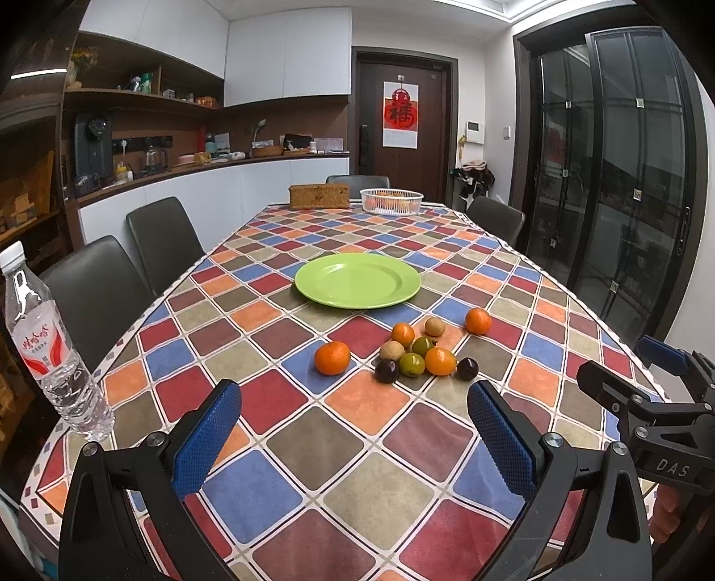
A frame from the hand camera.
<question>How far away from the viewer does the woven box near (311, 196) sit? Answer in millimetres.</question>
<answer>1076mm</answer>
<question>need distance the orange fruit near (331, 359) to the dark round fruit near (468, 368)
Answer in millimetres.</question>
<answer>152mm</answer>
<question>Measure the width of the orange fruit near (331, 359) from the image. Answer in millimetres.</question>
<answer>39mm</answer>
<question>what is distance of the orange fruit near (331, 359) to the camera
Answer in millimetres.</question>
<answer>288mm</answer>
